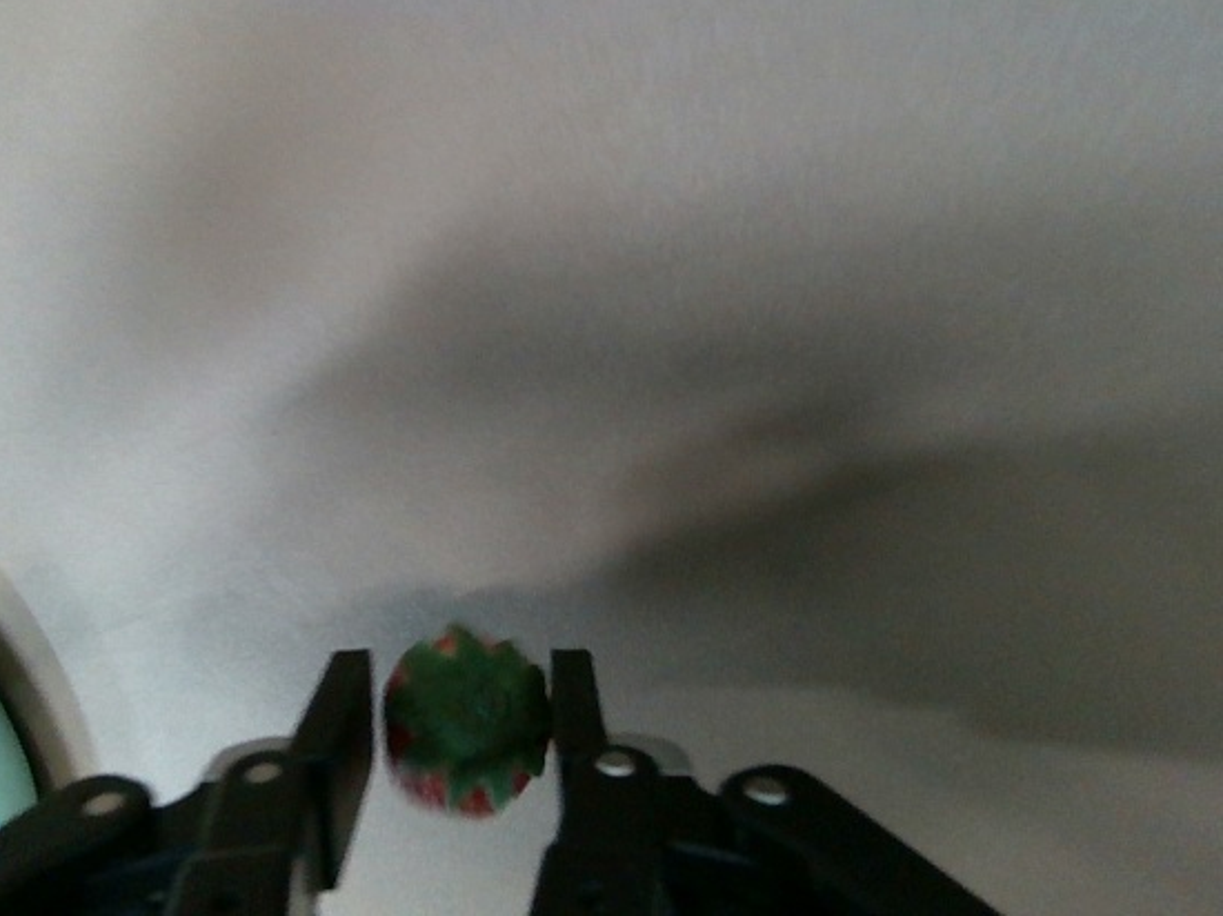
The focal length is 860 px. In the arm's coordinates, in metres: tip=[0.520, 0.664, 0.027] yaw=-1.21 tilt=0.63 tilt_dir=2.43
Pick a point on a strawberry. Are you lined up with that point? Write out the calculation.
Strawberry: pixel (461, 723)
Where the gripper would land if lowered straight down: (460, 699)
Offset right in the picture ≈ 0.012 m
Offset up in the picture ≈ 0.012 m (as if seen from straight overhead; perspective puts the point's pixel below the landing spot)
Picture right, in the arm's axes = (cos(yaw), sin(yaw)) = (cos(-1.21), sin(-1.21)) = (0.353, -0.936)
Picture up, in the arm's axes = (-sin(yaw), cos(yaw)) = (0.936, 0.353)
Move = offset right × picture right + offset up × picture up = 0.012 × (0.353, -0.936) + 0.012 × (0.936, 0.353) = (0.015, -0.007) m
New position = tip + move = (0.520, 0.664) + (0.015, -0.007) = (0.535, 0.657) m
Distance to move = √(0.015² + (-0.007)²) = 0.017 m
Lined up (within 0.02 m)? 0.017 < 0.02, so yes
